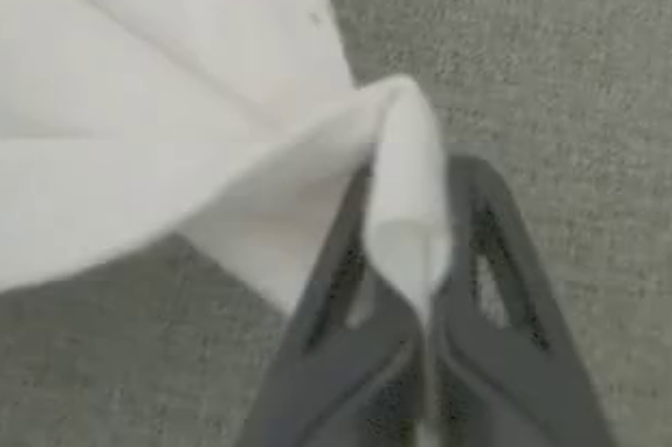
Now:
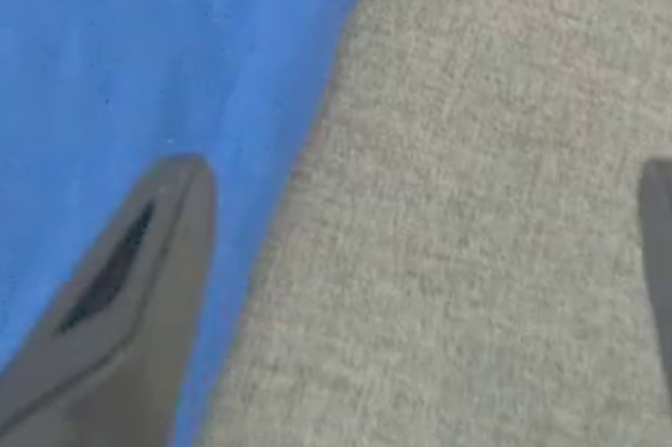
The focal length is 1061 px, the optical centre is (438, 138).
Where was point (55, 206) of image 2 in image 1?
out of view
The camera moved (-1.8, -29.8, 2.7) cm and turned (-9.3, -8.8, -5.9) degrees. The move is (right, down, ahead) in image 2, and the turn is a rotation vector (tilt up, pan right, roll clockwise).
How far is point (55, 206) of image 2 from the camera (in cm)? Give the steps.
Match in image 1: out of view, so can't triangulate
Depth by eye ≈ 15.9 cm
